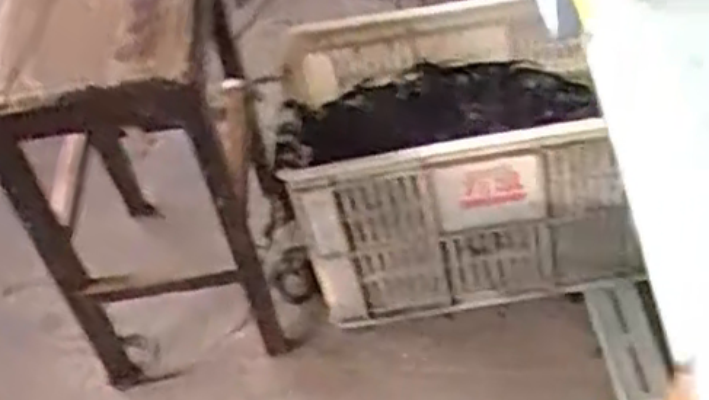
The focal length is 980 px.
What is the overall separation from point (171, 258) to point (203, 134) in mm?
580

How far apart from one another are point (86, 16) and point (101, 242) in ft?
1.64

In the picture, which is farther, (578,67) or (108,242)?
(108,242)

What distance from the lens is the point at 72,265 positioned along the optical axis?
4.736ft

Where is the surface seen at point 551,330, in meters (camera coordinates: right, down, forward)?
(0.288, 0.193, 1.415)

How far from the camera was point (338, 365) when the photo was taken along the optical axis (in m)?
1.49

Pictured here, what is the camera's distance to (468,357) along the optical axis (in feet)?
4.71

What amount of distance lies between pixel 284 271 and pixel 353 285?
15.1 cm

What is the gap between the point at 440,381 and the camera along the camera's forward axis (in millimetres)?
1437

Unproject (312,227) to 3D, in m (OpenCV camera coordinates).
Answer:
(-0.060, 0.040, 1.442)

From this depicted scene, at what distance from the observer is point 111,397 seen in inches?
61.24

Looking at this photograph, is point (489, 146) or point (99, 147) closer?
point (489, 146)

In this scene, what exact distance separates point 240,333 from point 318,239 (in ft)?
0.74

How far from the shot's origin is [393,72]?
67.63 inches

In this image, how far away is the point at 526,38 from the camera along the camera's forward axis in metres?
1.55

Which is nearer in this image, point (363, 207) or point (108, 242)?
point (363, 207)

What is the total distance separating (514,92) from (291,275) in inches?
18.38

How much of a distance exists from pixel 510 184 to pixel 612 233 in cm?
18.2

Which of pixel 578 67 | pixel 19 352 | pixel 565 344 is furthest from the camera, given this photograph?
pixel 19 352

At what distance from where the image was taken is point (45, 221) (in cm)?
136.1

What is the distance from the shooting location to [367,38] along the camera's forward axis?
177.9cm

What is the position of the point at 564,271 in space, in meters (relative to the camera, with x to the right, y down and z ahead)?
(0.316, 0.108, 1.452)

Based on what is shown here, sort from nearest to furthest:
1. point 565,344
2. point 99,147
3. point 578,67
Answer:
point 565,344 < point 578,67 < point 99,147
